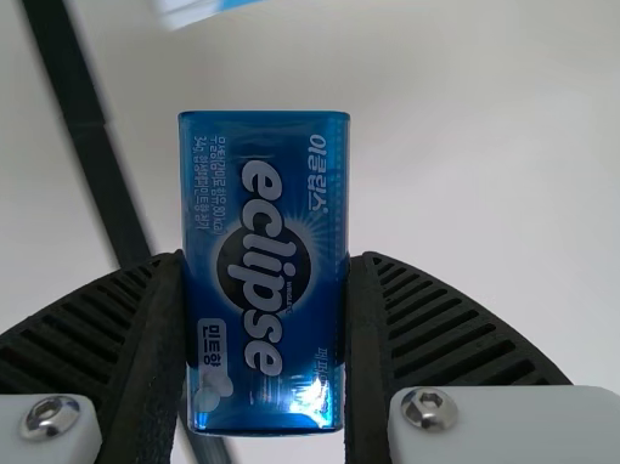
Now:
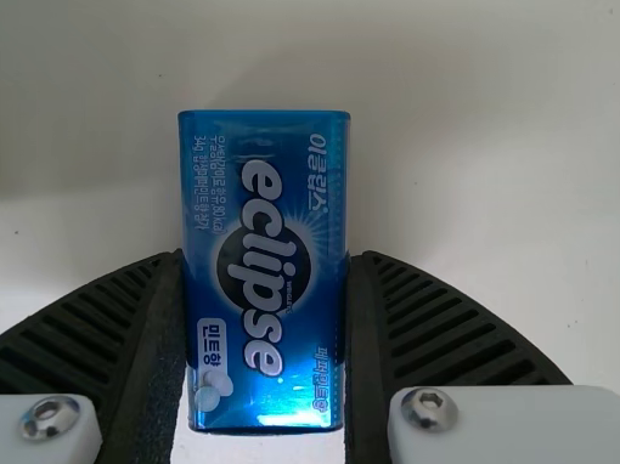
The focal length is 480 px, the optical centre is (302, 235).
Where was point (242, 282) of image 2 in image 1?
moved
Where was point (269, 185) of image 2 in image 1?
moved
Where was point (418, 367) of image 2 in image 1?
on the gripper
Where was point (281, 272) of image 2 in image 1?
moved
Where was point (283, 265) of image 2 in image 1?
moved
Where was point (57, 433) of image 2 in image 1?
on the gripper
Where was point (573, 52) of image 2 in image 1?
out of view
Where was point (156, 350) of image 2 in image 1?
on the gripper
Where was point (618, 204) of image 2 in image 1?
out of view
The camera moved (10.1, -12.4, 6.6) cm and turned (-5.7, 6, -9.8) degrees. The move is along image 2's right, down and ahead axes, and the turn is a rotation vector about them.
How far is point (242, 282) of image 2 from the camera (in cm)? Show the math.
Same point in image 1: it moved, so can't triangulate
Estimated depth ~ 10.2 cm
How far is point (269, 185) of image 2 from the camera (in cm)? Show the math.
Same point in image 1: it moved, so can't triangulate
Estimated depth ~ 9.9 cm
